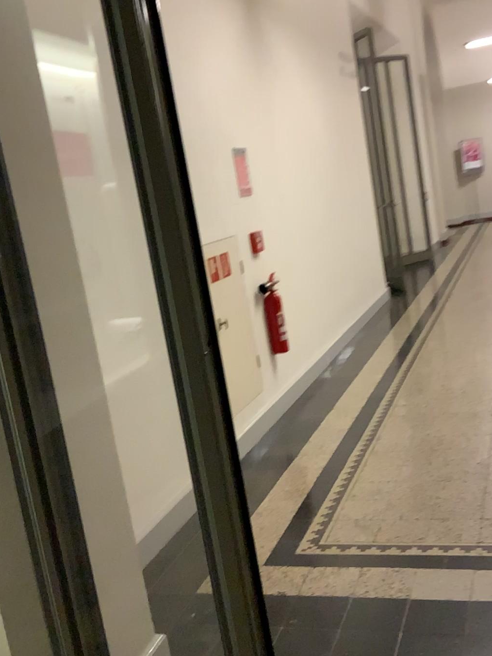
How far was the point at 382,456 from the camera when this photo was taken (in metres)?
3.97

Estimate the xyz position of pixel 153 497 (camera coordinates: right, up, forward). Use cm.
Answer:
(-40, -73, 338)

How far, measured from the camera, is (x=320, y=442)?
4.35 meters

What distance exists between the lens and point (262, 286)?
491 cm

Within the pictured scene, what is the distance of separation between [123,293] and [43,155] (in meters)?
0.33

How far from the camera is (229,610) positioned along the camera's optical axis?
1.83m

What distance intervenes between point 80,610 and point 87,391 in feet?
1.45

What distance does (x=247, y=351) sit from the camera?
4714 mm

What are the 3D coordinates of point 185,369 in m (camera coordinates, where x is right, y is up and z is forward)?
(-0.13, -0.09, 1.72)

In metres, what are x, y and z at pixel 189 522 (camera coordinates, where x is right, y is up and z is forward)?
(-0.13, -0.44, 1.77)

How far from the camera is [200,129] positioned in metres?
4.36

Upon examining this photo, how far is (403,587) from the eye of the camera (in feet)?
8.90

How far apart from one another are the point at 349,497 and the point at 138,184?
2.31 metres

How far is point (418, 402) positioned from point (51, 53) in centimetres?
363

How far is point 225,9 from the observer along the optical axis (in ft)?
15.9

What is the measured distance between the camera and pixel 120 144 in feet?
5.36
